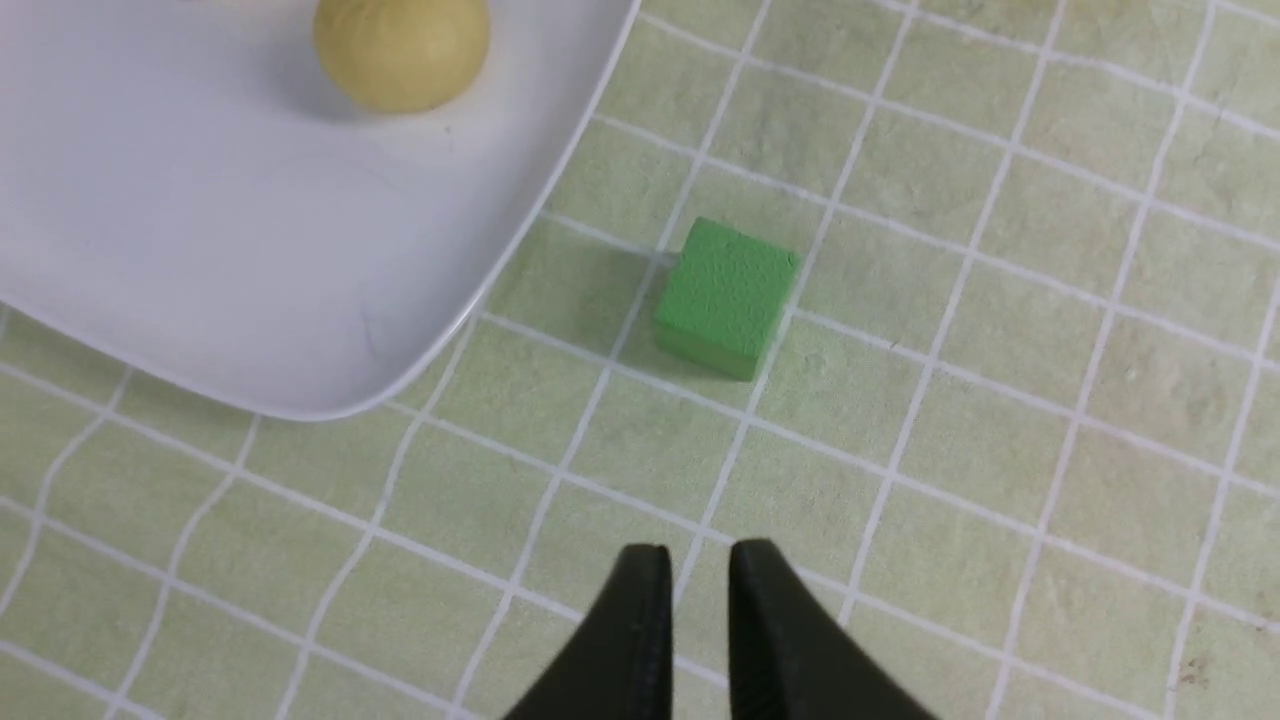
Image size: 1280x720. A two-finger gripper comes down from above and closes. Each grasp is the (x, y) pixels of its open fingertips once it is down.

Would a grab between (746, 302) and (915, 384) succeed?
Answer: No

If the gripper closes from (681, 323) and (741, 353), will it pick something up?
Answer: No

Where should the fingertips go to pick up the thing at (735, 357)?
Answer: [[643, 282], [804, 347]]

